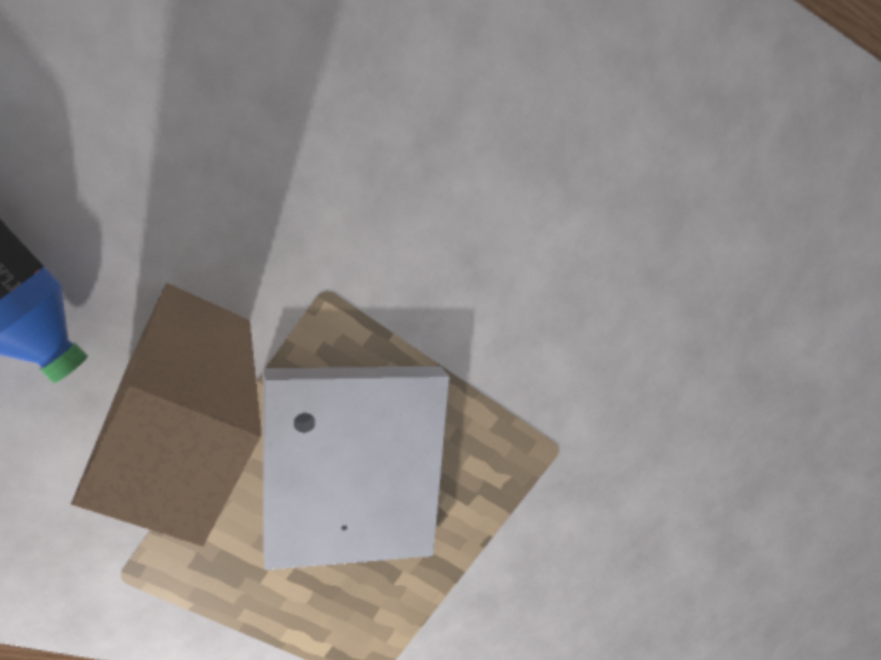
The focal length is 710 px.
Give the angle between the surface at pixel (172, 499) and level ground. 0 degrees.
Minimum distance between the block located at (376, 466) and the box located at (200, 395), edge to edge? 3 cm.
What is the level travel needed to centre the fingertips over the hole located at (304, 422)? 12 cm.
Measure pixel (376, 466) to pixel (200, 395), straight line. 25 cm.
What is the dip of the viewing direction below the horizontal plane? 67 degrees.
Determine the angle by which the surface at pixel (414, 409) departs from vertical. 90 degrees.
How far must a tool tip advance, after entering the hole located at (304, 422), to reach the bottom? 2 cm.
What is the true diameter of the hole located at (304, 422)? 2 cm.
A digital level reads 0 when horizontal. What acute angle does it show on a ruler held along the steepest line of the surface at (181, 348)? 90 degrees.
